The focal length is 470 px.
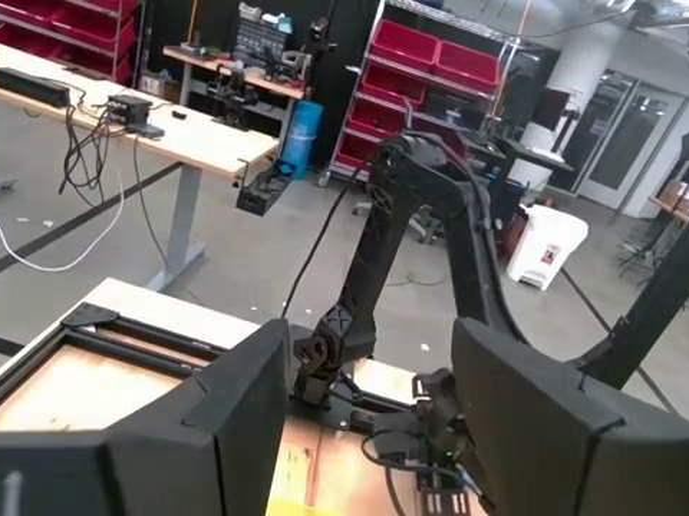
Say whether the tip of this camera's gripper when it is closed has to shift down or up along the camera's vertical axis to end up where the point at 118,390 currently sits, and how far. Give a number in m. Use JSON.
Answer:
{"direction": "down", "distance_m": 0.160}

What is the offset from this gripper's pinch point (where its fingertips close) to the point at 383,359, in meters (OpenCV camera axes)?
(0.198, 0.514, 2.345)

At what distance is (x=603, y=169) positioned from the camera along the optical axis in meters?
5.373

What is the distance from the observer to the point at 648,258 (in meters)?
5.156

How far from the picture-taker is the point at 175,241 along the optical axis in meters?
2.398

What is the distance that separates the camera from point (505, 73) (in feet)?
14.637

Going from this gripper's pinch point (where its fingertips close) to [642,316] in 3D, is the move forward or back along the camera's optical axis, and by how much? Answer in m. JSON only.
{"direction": "forward", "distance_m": 0.462}

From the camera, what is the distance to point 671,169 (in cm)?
519.9

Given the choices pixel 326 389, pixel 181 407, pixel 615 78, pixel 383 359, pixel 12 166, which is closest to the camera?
pixel 181 407

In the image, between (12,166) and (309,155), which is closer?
(12,166)

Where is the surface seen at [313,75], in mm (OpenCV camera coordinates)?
(-315, -1839, 4670)

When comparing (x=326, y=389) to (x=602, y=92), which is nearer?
(x=326, y=389)

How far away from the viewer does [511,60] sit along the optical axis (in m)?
4.599

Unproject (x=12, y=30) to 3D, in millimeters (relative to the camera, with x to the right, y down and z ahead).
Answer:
(-3243, -2219, 4417)

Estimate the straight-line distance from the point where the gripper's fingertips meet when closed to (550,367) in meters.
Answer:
0.041

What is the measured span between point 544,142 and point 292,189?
2.214 meters

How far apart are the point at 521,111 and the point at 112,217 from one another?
143.66 inches

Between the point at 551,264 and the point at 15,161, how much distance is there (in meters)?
4.032

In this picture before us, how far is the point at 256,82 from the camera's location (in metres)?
4.096

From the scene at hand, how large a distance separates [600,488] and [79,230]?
2.971m

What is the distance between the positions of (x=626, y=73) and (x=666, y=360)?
323.5cm

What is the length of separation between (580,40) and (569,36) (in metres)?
0.129

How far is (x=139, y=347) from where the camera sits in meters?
0.684

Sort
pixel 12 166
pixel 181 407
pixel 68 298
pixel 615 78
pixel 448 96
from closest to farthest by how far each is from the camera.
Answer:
pixel 181 407 < pixel 68 298 < pixel 12 166 < pixel 448 96 < pixel 615 78

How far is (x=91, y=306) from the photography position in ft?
2.359

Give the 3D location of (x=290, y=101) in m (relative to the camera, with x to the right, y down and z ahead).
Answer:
(-0.521, -1.508, 4.455)

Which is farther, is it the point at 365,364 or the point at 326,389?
the point at 365,364
